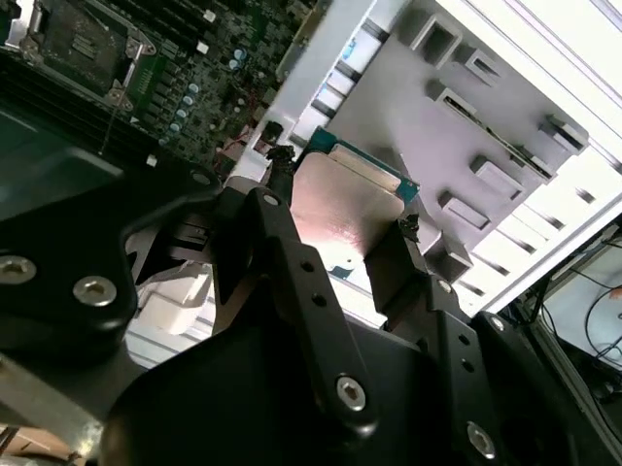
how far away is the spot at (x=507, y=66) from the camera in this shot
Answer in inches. about 13.1 in
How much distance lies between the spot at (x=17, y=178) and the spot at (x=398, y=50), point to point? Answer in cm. about 32.6 cm
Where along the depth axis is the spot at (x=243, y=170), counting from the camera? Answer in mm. about 214 mm
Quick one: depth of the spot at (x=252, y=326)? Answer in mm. about 76 mm
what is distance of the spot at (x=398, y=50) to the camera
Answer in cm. about 33.1 cm
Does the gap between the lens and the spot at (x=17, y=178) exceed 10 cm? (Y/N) Y
